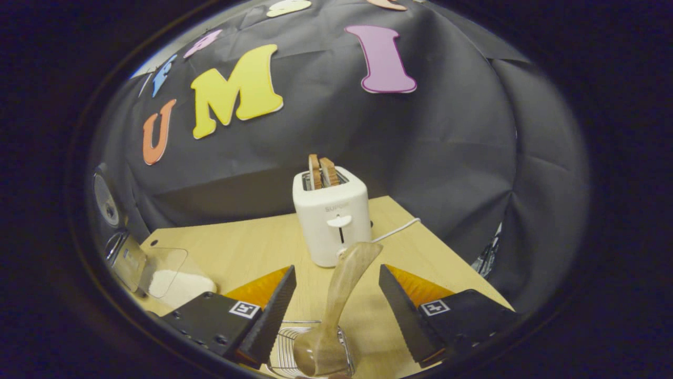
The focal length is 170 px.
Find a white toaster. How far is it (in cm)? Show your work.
Position in the image: (333, 207)
Opposite edges: (300, 222), (368, 211)
Apparent size = √((368 − 300)² + (222 − 211)²) = 69 px
Physical size ≈ 10.9 cm
Depth = focal length × physical size / apparent size = 170 × 10.9 / 69 = 26.9 cm
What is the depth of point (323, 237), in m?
0.274
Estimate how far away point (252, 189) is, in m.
0.498
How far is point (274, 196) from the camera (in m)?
0.514
